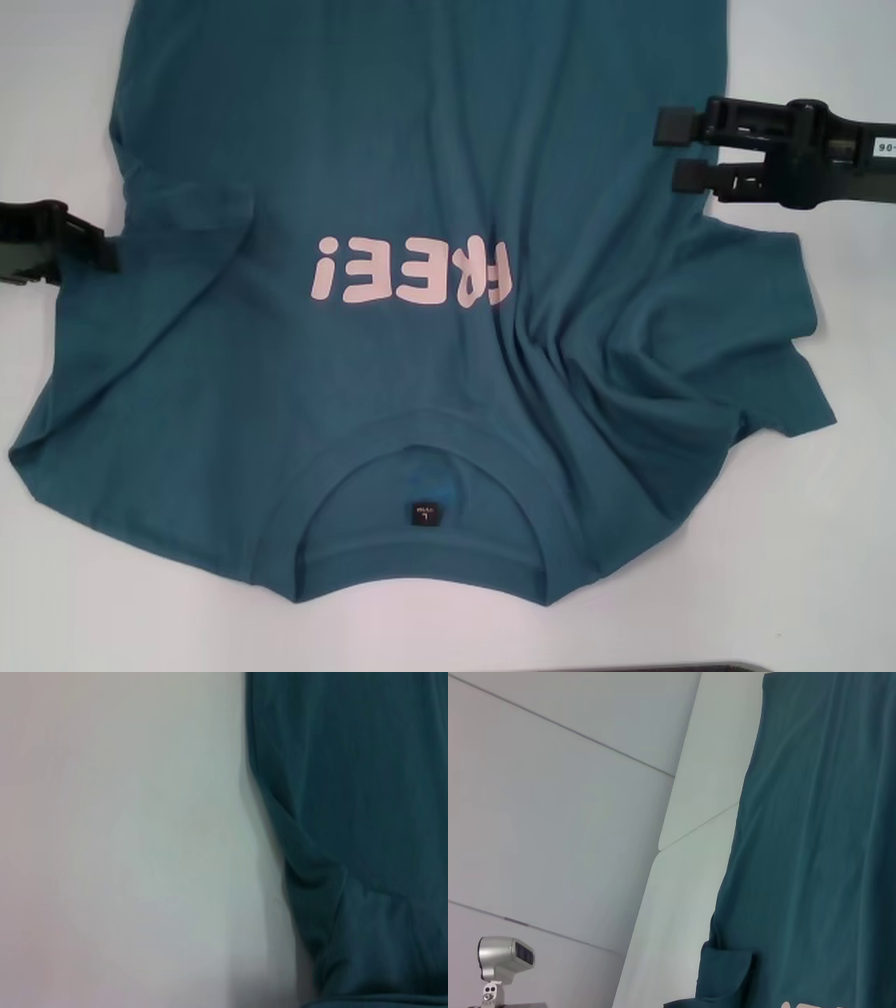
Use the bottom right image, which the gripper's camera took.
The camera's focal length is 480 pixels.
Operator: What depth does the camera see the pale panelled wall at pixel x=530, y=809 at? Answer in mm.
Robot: 957 millimetres
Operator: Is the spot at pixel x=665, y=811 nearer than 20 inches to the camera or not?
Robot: no
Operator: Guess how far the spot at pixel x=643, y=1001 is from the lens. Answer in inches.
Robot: 30.2 inches
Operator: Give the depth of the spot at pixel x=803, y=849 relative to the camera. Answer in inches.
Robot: 18.9 inches
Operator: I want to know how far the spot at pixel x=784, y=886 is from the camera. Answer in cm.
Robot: 49.3 centimetres
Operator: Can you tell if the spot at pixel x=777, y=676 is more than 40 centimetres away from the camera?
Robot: yes
